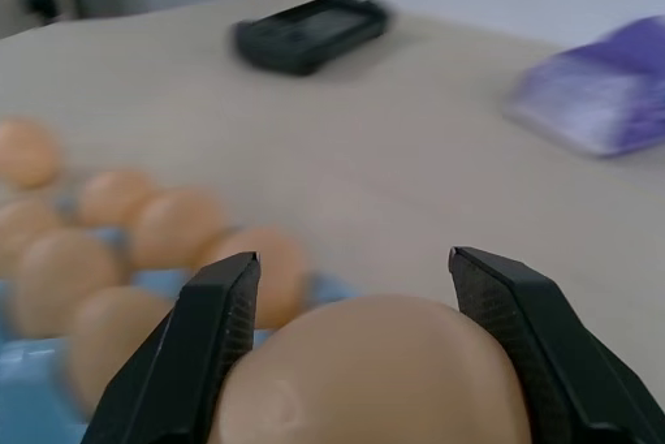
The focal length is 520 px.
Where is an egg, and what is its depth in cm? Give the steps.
Pixel: (68, 266)
Opposite edges: (13, 321), (100, 241)
Apparent size = √((100 − 13)² + (321 − 241)²) = 118 px
True size ≈ 4.1 cm
Distance from the camera = focal length × true size ÷ apparent size = 520 × 4.1 ÷ 118 = 18.1 cm
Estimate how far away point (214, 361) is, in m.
0.066
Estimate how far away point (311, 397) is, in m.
0.062
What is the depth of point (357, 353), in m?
0.067
